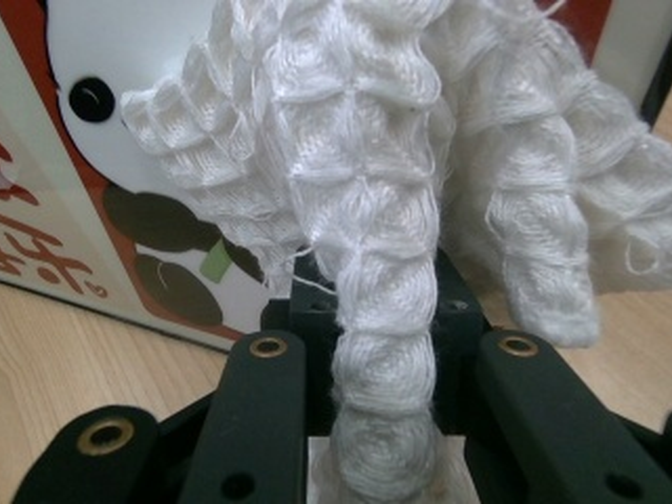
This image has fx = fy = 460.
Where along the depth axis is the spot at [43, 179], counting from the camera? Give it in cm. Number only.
15.6

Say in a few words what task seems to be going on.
Gripping and holding up a cloth

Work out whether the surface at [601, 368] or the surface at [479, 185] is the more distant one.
surface at [601, 368]

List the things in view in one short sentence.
A white textured cloth, a dark gripper, a light wooden surface and a panel printed with a cartoon design are in view.

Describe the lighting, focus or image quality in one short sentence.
The lighting is soft and fairly even, and the image is slightly grainy with the middle reasonably clear.

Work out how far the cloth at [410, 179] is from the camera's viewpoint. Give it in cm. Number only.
7.3

